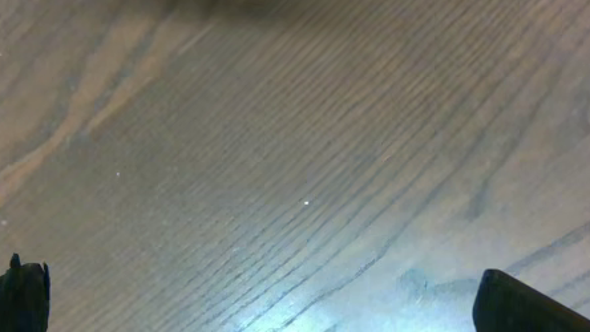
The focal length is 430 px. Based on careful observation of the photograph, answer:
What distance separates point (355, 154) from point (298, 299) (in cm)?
9.1

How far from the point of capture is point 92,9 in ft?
0.796

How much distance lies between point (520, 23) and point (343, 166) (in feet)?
0.411

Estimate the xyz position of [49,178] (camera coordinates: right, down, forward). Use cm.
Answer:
(-15.0, 0.8, 25.2)

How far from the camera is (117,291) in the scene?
25.9 cm

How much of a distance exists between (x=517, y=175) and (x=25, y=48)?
0.297m

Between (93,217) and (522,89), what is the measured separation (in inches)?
10.21

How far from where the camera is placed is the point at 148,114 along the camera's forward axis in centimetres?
24.8

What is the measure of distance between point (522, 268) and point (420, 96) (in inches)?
4.48

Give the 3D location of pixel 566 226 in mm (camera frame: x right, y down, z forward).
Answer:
(151, 33, 254)

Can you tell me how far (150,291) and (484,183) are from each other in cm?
20.5

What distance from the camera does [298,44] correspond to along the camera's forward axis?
0.802 feet

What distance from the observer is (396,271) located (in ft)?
0.843

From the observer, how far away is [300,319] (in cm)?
26.0

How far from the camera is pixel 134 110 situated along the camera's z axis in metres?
0.248

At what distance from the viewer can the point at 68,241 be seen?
0.256 metres

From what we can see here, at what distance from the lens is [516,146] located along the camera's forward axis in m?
0.250

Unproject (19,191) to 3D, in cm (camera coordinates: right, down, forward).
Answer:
(-17.0, 1.6, 25.3)
